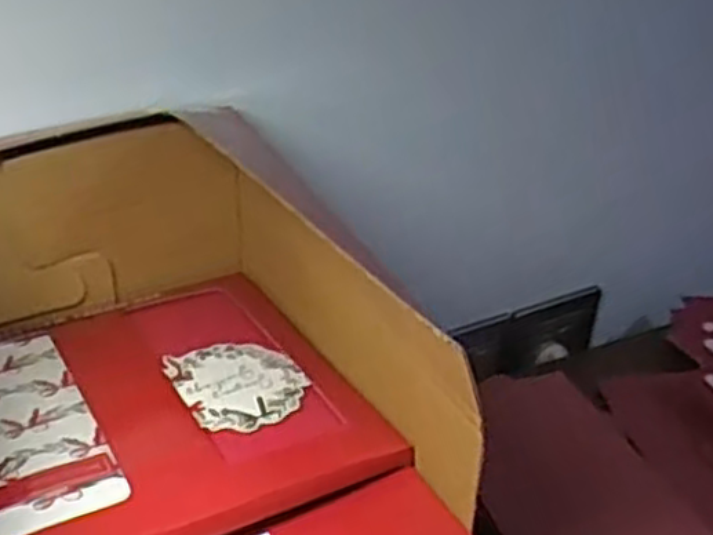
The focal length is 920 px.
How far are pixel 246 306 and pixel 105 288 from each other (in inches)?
3.09

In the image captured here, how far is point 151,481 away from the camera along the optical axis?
357mm

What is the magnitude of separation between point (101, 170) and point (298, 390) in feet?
0.529

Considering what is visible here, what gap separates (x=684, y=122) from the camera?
74.6 cm

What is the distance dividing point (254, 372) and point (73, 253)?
5.02 inches

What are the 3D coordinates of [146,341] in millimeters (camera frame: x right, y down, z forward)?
(-104, 37, 448)

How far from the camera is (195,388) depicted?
1.349ft

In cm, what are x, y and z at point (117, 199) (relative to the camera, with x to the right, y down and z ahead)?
(-12.6, -3.4, 48.5)

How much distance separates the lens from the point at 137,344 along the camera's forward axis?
1.463 feet

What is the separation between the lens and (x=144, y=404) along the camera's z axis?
15.60 inches

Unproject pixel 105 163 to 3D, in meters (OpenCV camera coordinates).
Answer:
(-0.129, -0.051, 0.475)

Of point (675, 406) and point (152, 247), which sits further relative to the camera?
point (675, 406)

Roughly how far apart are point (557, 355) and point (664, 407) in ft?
0.339

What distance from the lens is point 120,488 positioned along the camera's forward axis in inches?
13.85

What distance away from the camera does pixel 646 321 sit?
777 millimetres

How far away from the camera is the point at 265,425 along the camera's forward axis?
15.31 inches

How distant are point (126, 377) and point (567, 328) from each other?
423mm

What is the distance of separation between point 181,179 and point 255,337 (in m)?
0.101

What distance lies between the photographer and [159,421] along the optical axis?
0.387 metres
